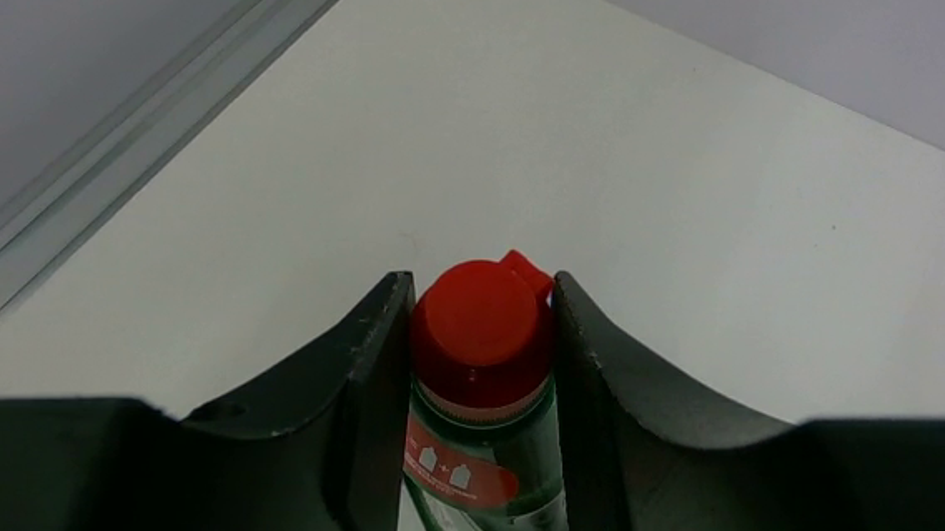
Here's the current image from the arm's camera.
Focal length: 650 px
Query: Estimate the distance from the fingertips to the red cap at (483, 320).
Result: 25 mm, roughly.
